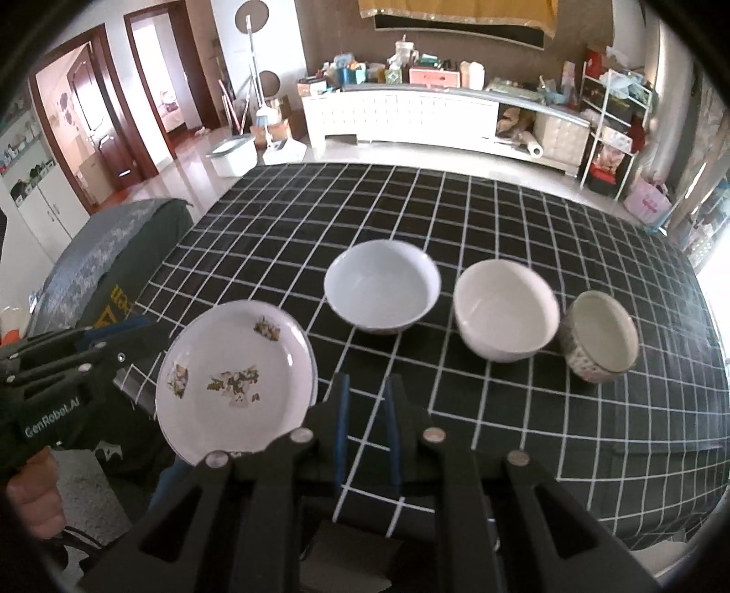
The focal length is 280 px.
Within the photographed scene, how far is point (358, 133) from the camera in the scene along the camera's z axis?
1492mm

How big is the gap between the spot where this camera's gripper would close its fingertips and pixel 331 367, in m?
0.164

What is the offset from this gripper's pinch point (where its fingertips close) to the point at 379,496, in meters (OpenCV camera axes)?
(0.011, 0.129, 0.079)

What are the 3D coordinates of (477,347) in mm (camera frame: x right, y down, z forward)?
(102, 35, 241)

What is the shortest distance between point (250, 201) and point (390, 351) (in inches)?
16.58

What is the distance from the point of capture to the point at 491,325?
0.279 m

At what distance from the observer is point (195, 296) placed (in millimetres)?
367

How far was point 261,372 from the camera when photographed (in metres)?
0.273

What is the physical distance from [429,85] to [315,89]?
0.655 metres

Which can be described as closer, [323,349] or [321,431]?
[321,431]

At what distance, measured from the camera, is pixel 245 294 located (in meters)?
0.357

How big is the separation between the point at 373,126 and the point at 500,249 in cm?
147.4

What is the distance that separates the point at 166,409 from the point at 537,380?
0.395m

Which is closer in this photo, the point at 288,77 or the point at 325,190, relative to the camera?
the point at 325,190

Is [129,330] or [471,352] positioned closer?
[129,330]

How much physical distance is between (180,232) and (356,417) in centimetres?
75.3

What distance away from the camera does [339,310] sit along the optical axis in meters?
0.269

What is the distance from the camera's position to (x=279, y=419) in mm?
244

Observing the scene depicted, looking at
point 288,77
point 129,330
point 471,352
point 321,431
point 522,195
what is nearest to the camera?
point 321,431

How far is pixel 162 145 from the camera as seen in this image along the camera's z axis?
1.936 m

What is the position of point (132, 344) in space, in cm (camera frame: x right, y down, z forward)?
(-12.5, 1.8, 10.9)

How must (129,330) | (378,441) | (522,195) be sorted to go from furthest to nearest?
(522,195) → (378,441) → (129,330)

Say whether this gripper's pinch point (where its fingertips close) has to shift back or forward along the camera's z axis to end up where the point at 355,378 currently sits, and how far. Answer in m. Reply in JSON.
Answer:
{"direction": "forward", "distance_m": 0.148}

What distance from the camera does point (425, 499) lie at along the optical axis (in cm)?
20.2

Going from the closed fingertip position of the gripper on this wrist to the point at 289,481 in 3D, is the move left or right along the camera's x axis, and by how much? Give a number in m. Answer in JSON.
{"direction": "left", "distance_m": 0.020}

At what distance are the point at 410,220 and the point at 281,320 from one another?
254mm

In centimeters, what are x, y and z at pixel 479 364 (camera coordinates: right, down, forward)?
(11.9, 5.8, 27.2)
